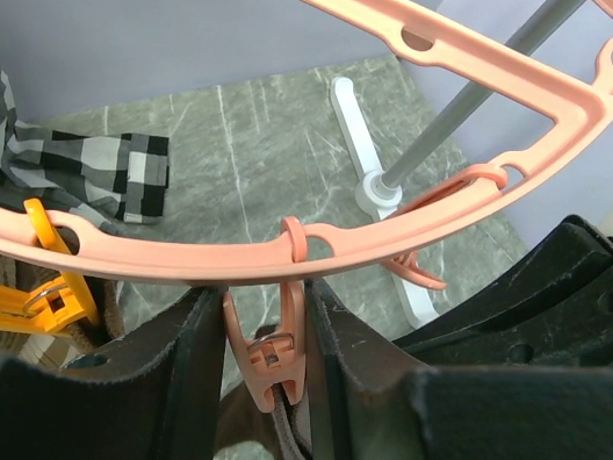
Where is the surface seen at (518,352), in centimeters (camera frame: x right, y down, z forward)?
(7.7, 4.4, 16.8)

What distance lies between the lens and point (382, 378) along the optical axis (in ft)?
0.227

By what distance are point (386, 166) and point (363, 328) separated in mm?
571

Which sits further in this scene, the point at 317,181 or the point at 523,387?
the point at 317,181

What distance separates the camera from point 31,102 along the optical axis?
480 mm

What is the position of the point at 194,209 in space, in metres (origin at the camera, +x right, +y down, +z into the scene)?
(-0.129, -0.024, 0.518)

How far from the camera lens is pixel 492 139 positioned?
70.5cm

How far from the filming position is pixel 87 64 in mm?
476

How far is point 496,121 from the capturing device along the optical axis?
0.692m

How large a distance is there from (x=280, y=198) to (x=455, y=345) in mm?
406

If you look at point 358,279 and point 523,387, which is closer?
point 523,387

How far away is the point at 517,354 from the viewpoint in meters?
0.168

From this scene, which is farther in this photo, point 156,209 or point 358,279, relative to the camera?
point 358,279

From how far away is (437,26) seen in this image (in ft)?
0.437

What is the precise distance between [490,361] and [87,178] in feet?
1.461

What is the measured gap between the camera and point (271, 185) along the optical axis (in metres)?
0.569

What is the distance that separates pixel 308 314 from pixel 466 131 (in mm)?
702
